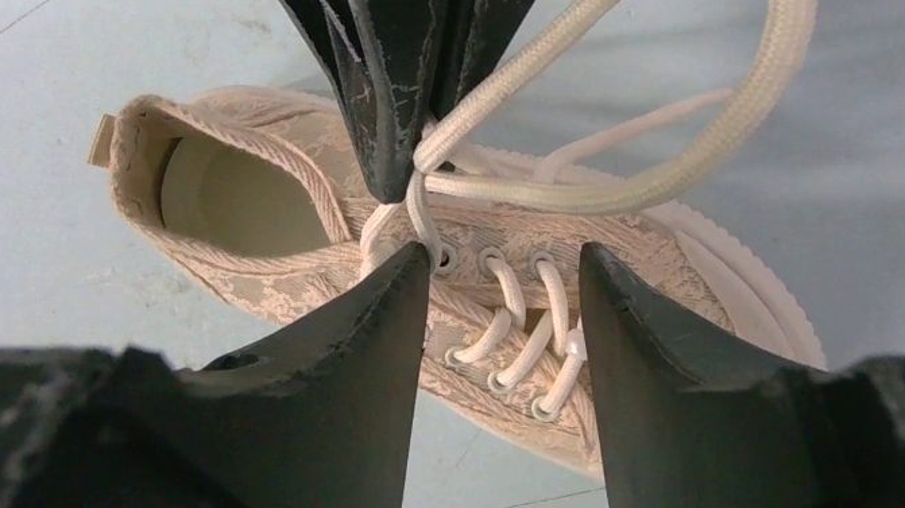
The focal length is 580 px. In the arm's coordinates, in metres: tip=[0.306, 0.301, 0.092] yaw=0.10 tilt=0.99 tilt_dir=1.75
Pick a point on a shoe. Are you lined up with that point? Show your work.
Shoe: at (171, 151)
Going straight down, the gripper lands at: (509, 253)
Offset right in the picture: about -0.101 m
Offset up in the picture: about 0.031 m
Picture right, in the arm's axes = (cos(yaw), sin(yaw)) = (cos(0.10), sin(0.10)) = (0.995, 0.100)
Picture up, in the arm's axes = (-sin(yaw), cos(yaw)) = (-0.100, 0.995)
Move = offset right * picture right + offset up * picture up = -0.101 * (0.995, 0.100) + 0.031 * (-0.100, 0.995) = (-0.104, 0.021) m
Target = tip + move = (0.306, 0.301) + (-0.104, 0.021) = (0.202, 0.322) m
Distance to move = sqrt((-0.104)^2 + 0.021^2) = 0.106 m
Lined up (within 0.02 m)? 0.106 >= 0.02, so no
